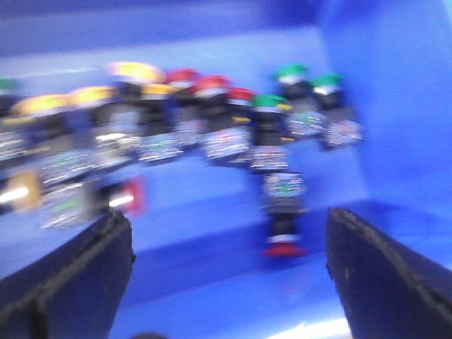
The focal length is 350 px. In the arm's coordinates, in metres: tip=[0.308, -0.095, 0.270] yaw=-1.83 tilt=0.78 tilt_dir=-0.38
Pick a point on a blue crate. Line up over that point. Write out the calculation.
Blue crate: at (395, 106)
Going straight down, the gripper lands at: (187, 288)
Error right in the picture ~ 0.168 m
Error up in the picture ~ 0.151 m
Picture right, in the arm's axes = (cos(yaw), sin(yaw)) = (cos(-1.83), sin(-1.83)) = (-0.256, -0.967)
Picture up, in the arm's axes = (-sin(yaw), cos(yaw)) = (0.967, -0.256)
Move = error right * picture right + error up * picture up = 0.168 * (-0.256, -0.967) + 0.151 * (0.967, -0.256) = (0.103, -0.201) m
Target = tip + move = (0.308, -0.095) + (0.103, -0.201) = (0.411, -0.296) m
Length of the move = sqrt(0.103**2 + (-0.201)**2) = 0.226 m
Lined up to begin with (within 0.02 m)? 0.226 >= 0.02, so no
